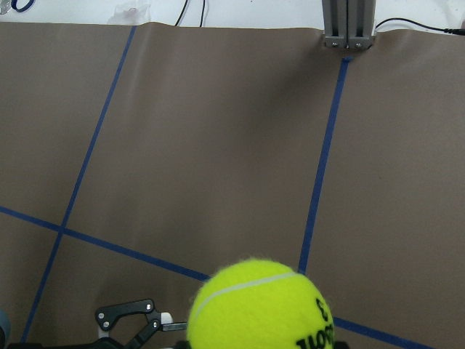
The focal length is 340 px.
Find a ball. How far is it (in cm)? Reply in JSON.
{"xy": [257, 305], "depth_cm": 12.2}
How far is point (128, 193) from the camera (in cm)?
54.9
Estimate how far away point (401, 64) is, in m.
0.462
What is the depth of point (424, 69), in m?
0.451
